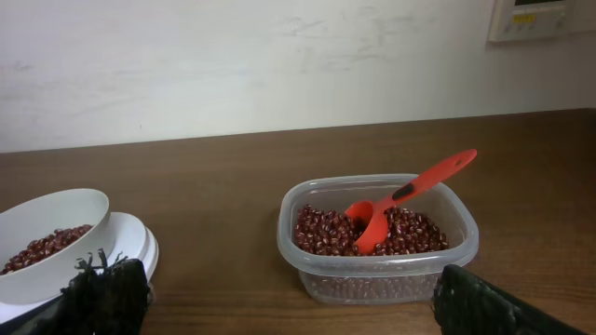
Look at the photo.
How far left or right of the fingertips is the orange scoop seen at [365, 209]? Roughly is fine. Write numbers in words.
seven centimetres to the right
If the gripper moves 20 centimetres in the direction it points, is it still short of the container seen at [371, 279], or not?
nope
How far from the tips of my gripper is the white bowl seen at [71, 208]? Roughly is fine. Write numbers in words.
thirty-three centimetres
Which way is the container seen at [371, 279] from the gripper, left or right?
right
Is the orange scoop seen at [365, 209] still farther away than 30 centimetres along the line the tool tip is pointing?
nope
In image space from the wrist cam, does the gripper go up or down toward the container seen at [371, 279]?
down
